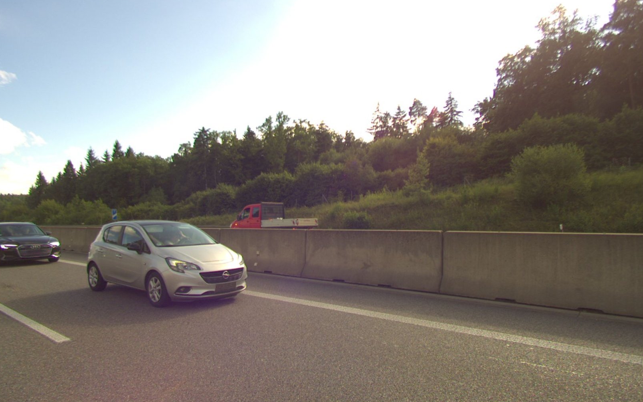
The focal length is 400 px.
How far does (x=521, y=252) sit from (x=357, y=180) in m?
39.8

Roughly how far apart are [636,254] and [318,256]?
5.89 m

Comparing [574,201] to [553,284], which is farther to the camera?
[574,201]

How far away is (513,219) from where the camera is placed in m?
27.3

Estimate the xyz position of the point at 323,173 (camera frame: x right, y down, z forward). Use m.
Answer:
(0.21, -3.20, 48.05)

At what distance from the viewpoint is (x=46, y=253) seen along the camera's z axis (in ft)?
44.4

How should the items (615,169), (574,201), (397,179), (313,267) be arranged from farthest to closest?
(397,179) > (615,169) > (574,201) > (313,267)

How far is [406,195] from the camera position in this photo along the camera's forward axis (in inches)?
1535

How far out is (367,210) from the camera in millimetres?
35588

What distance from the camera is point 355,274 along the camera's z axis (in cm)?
882

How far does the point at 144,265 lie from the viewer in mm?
6681

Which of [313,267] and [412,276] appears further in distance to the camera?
[313,267]

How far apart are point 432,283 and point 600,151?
31642 mm

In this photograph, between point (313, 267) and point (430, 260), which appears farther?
point (313, 267)

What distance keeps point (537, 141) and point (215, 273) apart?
35.4 m

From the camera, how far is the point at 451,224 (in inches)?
1152

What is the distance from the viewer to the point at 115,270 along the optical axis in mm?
7291

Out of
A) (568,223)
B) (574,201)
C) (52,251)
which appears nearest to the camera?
(52,251)

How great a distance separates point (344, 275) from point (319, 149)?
6941cm

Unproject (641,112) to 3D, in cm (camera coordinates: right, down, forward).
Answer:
(2474, -665, 3241)

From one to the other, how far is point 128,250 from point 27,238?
9.55 meters

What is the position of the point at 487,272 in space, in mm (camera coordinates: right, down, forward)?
(2957, 1240, 7227)

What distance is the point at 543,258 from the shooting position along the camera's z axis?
22.0ft
